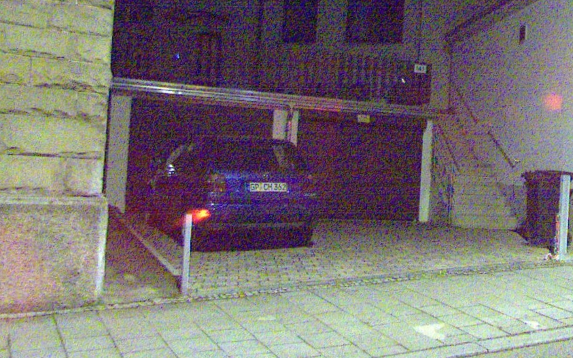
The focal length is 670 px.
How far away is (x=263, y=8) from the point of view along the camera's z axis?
19.5 meters

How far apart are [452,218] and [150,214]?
5.10 m

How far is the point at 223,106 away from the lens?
12.9m

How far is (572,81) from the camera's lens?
9728mm

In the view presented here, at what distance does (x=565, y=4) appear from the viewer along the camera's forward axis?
9985 millimetres

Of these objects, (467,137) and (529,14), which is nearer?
(529,14)

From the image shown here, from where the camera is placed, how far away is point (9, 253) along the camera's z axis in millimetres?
5759

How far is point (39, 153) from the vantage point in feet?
19.3

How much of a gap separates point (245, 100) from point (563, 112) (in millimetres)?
5879

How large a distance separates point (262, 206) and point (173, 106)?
5.00 m

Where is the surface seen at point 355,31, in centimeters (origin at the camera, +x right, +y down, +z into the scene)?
(206, -421, 1973)

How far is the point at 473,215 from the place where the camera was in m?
11.8

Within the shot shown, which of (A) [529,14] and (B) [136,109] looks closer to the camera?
(A) [529,14]

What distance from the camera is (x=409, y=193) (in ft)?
44.6

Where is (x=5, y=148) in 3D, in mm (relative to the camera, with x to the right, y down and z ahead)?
(-2182, -247, 5794)

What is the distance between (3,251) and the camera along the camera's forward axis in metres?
5.76

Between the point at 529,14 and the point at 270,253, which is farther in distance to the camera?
the point at 529,14

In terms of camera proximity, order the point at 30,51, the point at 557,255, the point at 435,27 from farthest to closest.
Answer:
the point at 435,27, the point at 557,255, the point at 30,51

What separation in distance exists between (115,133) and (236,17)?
8005mm

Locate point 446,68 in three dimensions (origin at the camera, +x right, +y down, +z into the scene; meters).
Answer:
(4.12, -2.74, 16.74)

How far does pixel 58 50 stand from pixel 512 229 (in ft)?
24.0

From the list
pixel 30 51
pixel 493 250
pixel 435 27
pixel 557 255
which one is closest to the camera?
pixel 30 51

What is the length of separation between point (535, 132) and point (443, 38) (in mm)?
6491
